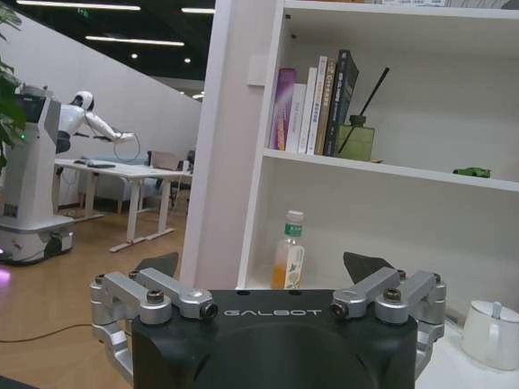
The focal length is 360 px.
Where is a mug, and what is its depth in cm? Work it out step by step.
Location: (490, 335)
Endpoints: (488, 365), (496, 302)
Size in the image = √((496 - 488)² + (365 - 302)²) = 64 px
True size ≈ 11.5 cm
Distance from the camera = focal length × true size / size in the image = 360 × 11.5 / 64 = 64.7 cm
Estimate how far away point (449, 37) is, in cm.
83.6
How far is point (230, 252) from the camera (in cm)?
113.0
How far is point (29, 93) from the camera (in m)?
2.595
